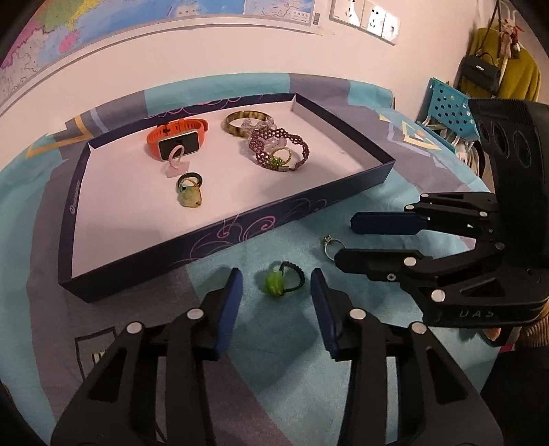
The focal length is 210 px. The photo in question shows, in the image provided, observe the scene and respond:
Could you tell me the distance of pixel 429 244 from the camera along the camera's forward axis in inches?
6.50

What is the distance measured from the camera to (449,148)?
1.927ft

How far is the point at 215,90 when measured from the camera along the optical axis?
280 mm

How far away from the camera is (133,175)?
0.170 m

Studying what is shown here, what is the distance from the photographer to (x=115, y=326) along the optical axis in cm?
9.1

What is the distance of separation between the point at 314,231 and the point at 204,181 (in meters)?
0.102

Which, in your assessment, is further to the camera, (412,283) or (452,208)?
(452,208)

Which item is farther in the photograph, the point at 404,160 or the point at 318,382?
the point at 404,160

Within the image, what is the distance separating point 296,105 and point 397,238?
238mm

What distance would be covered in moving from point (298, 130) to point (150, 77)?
0.797 feet

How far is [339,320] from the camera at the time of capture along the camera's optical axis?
74 millimetres

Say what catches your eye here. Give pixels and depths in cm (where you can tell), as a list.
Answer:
- box lid [219,236]: 12.3 cm
- green-bead ring [282,282]
- pale stone [190,190]: 15.1 cm
- orange smartwatch [175,139]: 17.6 cm
- amber bangle [246,121]

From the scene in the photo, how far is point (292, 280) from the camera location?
5.15 inches

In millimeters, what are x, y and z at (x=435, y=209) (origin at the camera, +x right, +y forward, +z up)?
(117, 124, 9)

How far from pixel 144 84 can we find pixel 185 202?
0.806 ft

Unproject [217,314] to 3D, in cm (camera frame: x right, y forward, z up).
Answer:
(-2.4, 7.8, -3.8)

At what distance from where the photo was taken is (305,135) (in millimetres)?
250

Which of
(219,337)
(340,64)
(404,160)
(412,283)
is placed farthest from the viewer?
(340,64)
